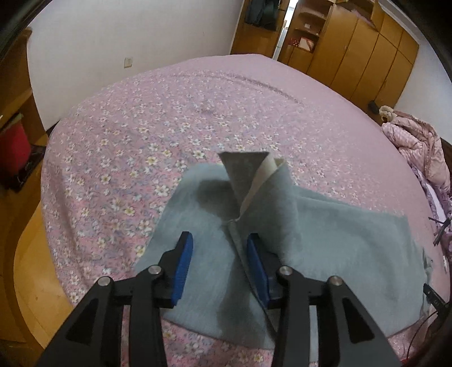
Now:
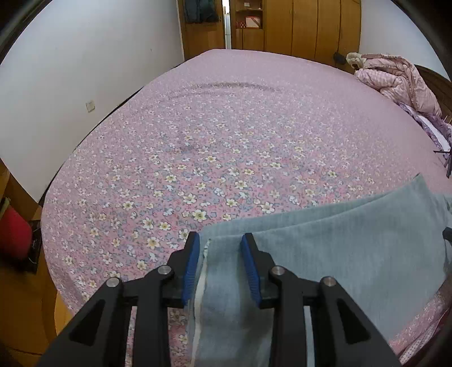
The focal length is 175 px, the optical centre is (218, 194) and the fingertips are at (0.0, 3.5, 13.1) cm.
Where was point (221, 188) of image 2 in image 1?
[223, 144]
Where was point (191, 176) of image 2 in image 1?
[202, 128]
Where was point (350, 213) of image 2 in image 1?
[326, 204]
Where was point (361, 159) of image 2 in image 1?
[352, 177]
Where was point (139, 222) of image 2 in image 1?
[147, 143]
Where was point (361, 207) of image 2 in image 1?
[338, 204]
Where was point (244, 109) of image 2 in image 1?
[265, 104]
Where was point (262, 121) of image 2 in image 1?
[276, 117]
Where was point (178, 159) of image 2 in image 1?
[196, 116]
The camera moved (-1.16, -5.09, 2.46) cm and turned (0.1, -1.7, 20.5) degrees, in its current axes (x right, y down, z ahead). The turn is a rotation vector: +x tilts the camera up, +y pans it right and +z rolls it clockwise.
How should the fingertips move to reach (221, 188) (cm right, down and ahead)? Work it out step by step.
Same point in image 1: (223, 144)
Lens distortion: small
Corrected for the turn = (223, 144) rotated by (-0.1, 1.7, -20.5) degrees = (210, 145)
Disparity in y = 145 − 188 = -43 px
Pixels from centre = 145 − 194 = -49 px
Depth = (focal length × move down − pixels from centre × move ahead) / disparity = (175 × (-5.09) − (-49) × 2.46) / (-43) = (-890.75 − (-120.54)) / (-43) = -770.21 / (-43) = 17.9 cm
Right of the camera = (x − centre x) × depth / focal length = (221 − 218) × 17.9 / 175 = 0.3 cm
Down from the camera = (y − centre y) × depth / focal length = (188 − 194) × 17.9 / 175 = -0.6 cm
From the fingertips = (right, down, depth) − fingertips = (0.3, -0.6, 17.9) − (0.0, 3.5, 13.1) = (0.3, -4.1, 4.8) cm
Between the fingers? no
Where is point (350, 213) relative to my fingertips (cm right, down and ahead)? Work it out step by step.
Same point in image 1: (326, 204)
Lens distortion: too large to triangulate
Estimated depth ≈ 13.6 cm
Right of the camera ≈ 13.0 cm
Down from the camera ≈ 1.9 cm
From the fingertips = (right, down, depth) − fingertips = (13.0, 1.9, 13.6) − (0.0, 3.5, 13.1) = (13.0, -1.6, 0.5) cm
Between the fingers? no
